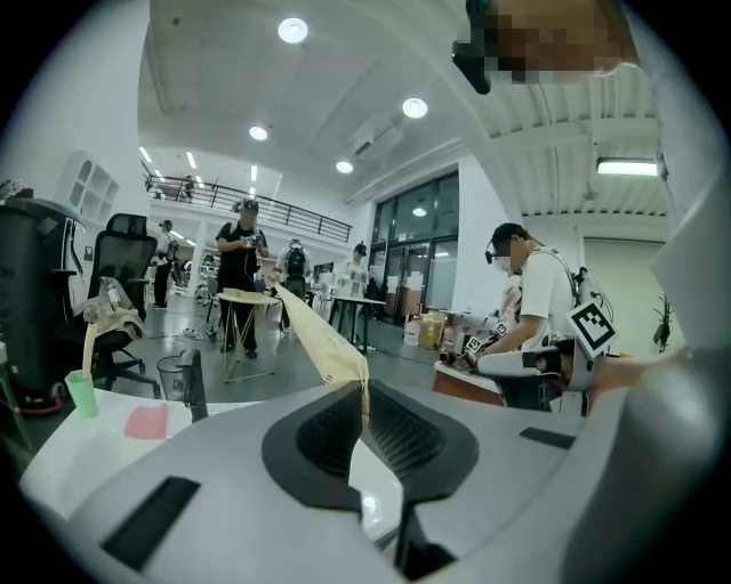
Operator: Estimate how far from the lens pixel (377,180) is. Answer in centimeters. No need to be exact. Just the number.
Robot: 552
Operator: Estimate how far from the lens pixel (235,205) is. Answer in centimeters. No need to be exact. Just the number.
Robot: 488
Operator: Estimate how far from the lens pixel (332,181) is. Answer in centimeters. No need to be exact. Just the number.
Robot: 636
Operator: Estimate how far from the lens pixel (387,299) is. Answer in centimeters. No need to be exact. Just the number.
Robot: 553
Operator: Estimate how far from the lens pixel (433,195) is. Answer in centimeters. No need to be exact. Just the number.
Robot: 463
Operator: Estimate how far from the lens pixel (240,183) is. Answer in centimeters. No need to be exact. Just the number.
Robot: 479
